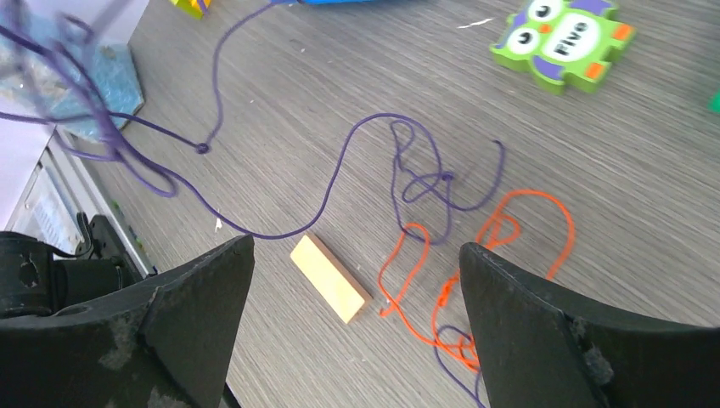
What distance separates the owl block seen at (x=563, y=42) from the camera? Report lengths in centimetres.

22.2 centimetres

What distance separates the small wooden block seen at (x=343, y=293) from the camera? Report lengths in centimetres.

27.8 centimetres

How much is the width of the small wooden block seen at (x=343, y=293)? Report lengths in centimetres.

2.7 centimetres

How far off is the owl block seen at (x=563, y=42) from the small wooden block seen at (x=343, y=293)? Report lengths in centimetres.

22.3 centimetres

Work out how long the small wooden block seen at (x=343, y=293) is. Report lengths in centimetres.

7.5 centimetres

